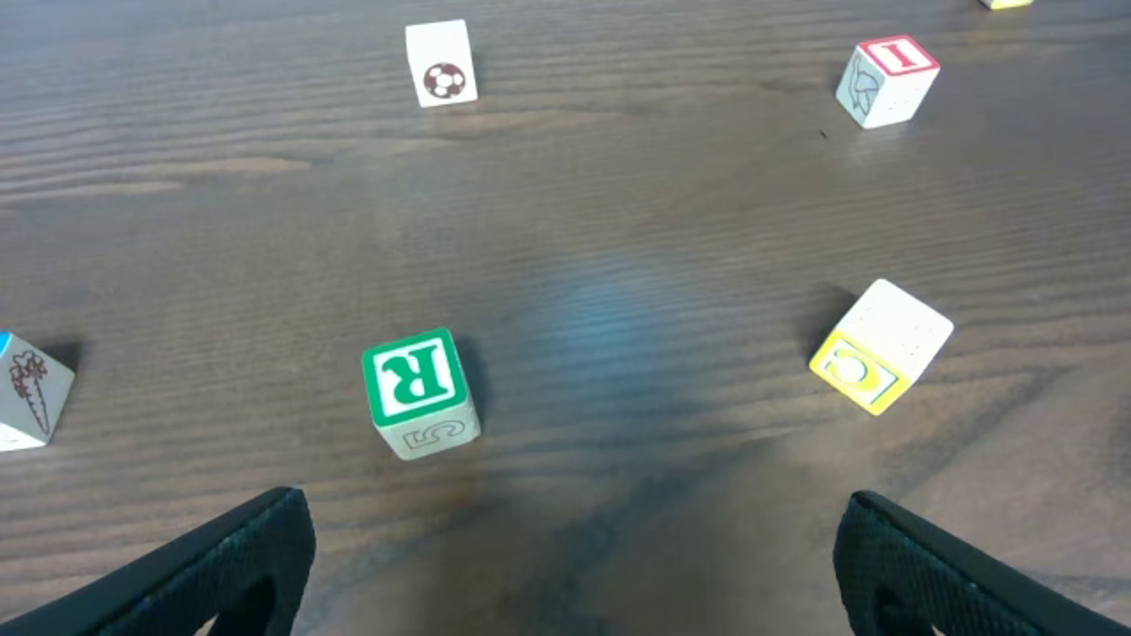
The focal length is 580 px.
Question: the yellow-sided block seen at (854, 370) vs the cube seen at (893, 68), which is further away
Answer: The cube.

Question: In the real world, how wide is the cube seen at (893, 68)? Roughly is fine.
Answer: 40 millimeters.

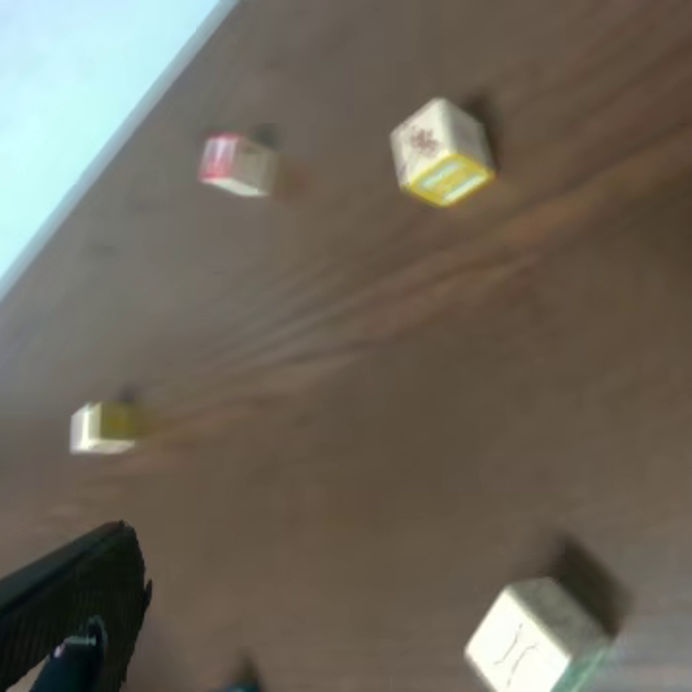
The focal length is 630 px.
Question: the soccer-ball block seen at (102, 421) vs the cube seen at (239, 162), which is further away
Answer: The soccer-ball block.

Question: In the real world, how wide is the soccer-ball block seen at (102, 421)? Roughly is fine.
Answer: 46 millimeters.

